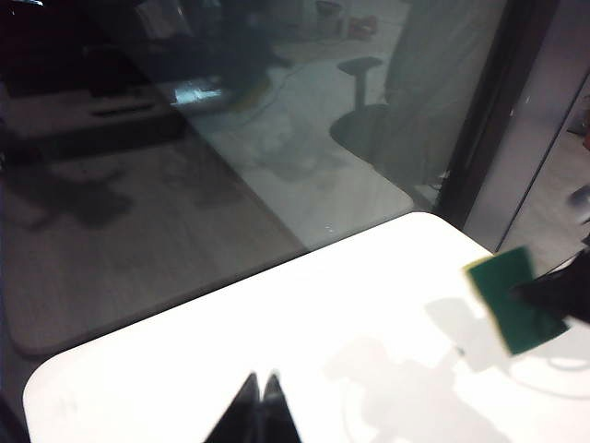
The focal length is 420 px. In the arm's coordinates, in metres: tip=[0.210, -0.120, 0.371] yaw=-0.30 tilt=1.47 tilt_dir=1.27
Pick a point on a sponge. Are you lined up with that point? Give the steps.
Sponge: pixel (513, 297)
Spot straight below the gripper: below the image
Error right in the image ≈ 0.241 m
Error up in the image ≈ 0.273 m
Image right, in the arm's axes = (cos(yaw), sin(yaw)) = (cos(-0.30), sin(-0.30)) = (0.955, -0.296)
Image up, in the arm's axes = (-sin(yaw), cos(yaw)) = (0.296, 0.955)
Move = error right × image right + error up × image up = 0.241 × (0.955, -0.296) + 0.273 × (0.296, 0.955) = (0.311, 0.189) m
Target = tip + move = (0.210, -0.120) + (0.311, 0.189) = (0.521, 0.069) m
Length of the move = √(0.311² + 0.189²) = 0.364 m
Lined up (within 0.02 m)? 0.364 ≥ 0.02, so no
